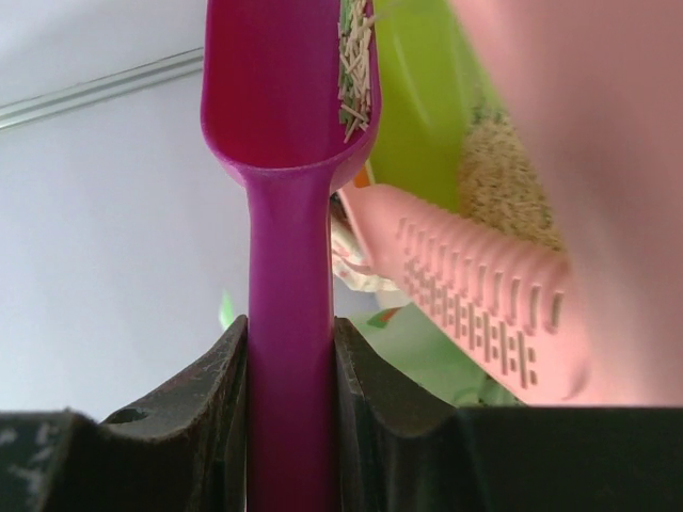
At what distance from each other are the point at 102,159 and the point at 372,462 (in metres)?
0.89

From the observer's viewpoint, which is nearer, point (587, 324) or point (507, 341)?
point (587, 324)

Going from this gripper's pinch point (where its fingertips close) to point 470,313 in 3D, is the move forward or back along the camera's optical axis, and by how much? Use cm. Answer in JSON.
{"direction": "forward", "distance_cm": 8.0}

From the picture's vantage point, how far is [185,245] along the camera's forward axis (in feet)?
2.78

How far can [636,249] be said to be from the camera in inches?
3.82

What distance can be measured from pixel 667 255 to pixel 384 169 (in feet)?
0.85

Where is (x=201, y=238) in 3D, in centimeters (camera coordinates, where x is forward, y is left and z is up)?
(85.1, 26.4, 3.3)

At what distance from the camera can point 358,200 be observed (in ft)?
1.04

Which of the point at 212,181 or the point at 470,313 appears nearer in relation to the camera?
the point at 470,313

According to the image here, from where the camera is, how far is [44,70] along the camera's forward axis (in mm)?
684

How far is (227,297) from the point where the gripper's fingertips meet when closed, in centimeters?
74.8

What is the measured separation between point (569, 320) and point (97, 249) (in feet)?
2.75

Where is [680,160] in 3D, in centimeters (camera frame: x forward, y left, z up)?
(8.5, -6.0, 1.7)

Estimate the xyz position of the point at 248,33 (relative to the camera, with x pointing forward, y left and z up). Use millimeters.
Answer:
(148, 30, 72)

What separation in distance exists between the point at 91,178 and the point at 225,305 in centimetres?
33.7

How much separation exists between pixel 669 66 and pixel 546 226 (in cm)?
19.9

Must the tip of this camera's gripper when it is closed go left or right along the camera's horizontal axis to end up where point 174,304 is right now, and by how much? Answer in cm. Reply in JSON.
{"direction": "left", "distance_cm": 30.0}

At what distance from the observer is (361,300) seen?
0.91 meters

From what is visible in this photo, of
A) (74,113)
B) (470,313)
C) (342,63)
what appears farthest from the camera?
(74,113)

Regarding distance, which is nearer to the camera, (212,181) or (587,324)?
(587,324)

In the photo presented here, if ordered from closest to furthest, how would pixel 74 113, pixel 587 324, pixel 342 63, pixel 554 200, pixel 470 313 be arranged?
pixel 554 200 → pixel 587 324 → pixel 342 63 → pixel 470 313 → pixel 74 113

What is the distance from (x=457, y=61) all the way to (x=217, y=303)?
661 millimetres

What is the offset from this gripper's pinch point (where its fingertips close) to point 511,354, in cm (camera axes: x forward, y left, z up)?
(5.0, -8.5, -2.0)

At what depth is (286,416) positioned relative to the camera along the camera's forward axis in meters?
0.11

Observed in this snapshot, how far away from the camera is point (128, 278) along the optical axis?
0.83 metres

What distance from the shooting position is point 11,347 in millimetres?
790

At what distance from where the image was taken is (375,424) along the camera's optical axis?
6.9cm
